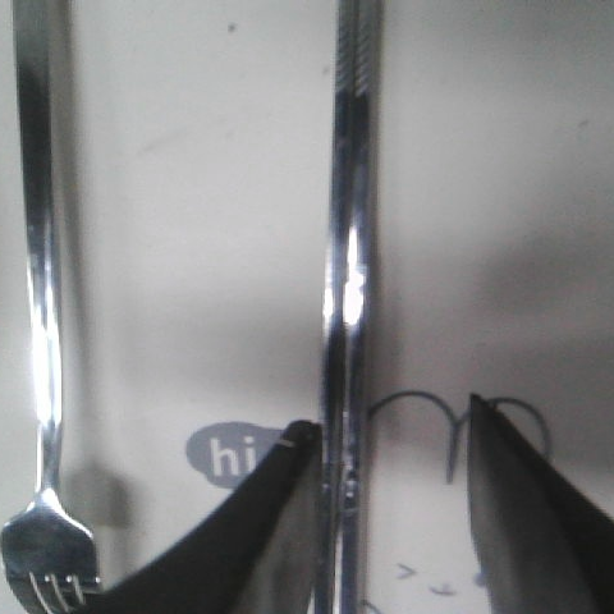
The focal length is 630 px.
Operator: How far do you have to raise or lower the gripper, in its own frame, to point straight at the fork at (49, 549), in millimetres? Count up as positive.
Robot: -37
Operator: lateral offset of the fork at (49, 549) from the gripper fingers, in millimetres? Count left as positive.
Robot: 82
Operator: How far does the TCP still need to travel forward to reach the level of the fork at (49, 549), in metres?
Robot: 0.019
